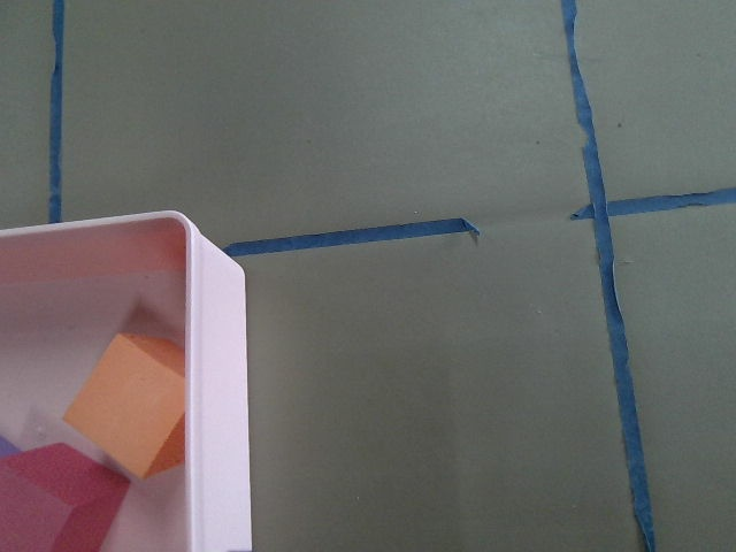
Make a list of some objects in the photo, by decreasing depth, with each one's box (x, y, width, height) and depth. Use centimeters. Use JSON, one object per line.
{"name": "blue tape strip", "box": [48, 0, 16, 223], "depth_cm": 41.9}
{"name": "pink plastic bin", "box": [0, 212, 252, 340], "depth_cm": 39.4}
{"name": "purple block", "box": [0, 436, 21, 22], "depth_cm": 37.3}
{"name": "blue tape strip", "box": [224, 218, 256, 38], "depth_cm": 36.9}
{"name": "blue tape strip", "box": [570, 187, 166, 33], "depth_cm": 35.5}
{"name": "blue tape strip", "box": [562, 0, 94, 552], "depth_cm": 34.2}
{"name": "orange cube", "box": [63, 334, 122, 144], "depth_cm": 31.2}
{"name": "purple block", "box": [0, 444, 129, 108], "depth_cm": 31.1}

